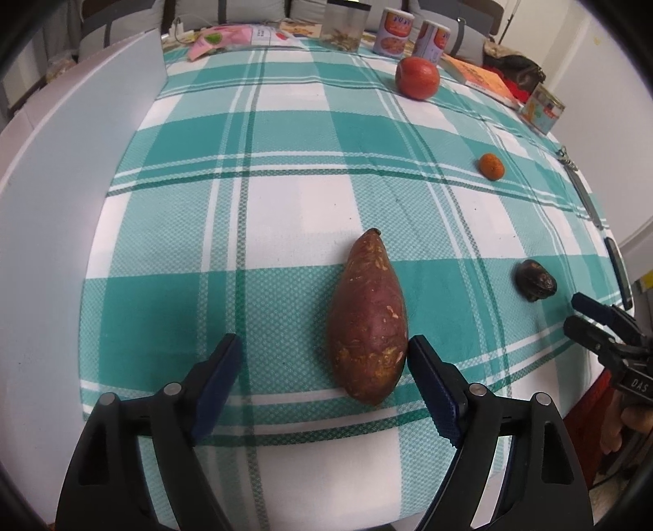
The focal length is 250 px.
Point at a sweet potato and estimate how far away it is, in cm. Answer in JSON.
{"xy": [366, 325], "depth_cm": 10.3}
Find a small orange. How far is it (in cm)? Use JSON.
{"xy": [490, 164], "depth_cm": 21.2}
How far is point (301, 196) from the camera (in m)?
0.172
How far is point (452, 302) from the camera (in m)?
0.153
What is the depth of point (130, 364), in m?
0.108
